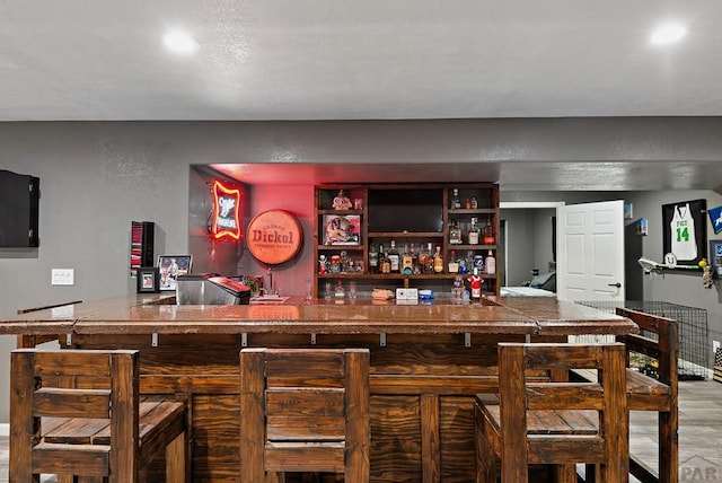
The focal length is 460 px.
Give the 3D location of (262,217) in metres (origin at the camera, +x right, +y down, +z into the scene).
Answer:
(-0.99, -0.24, 4.60)

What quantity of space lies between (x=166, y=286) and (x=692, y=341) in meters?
5.23

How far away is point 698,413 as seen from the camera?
12.1 ft

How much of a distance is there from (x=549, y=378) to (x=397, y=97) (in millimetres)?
1881

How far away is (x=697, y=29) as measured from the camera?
6.82 ft

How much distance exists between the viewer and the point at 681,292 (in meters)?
5.07

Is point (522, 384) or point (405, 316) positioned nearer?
point (522, 384)

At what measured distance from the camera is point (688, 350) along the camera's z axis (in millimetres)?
4953

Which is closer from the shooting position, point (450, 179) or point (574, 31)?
point (574, 31)

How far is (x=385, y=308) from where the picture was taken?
7.11 ft

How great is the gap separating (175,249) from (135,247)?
10.7 inches

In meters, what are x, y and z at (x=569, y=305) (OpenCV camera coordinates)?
(1.04, 0.32, 2.29)

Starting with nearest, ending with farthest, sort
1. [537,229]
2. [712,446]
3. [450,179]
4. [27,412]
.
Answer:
[27,412] → [712,446] → [450,179] → [537,229]

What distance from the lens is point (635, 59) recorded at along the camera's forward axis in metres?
2.37

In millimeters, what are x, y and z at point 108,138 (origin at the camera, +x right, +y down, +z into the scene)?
(-1911, -783, 3479)

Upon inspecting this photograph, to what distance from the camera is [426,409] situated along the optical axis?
2.05 metres

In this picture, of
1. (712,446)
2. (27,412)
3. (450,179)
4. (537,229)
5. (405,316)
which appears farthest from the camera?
(537,229)

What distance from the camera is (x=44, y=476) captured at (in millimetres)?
2787

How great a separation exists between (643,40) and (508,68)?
626 millimetres

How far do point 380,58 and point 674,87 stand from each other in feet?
6.03

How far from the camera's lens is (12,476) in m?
1.41

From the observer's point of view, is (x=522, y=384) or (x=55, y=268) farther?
(x=55, y=268)

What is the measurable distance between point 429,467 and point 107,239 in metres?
2.84
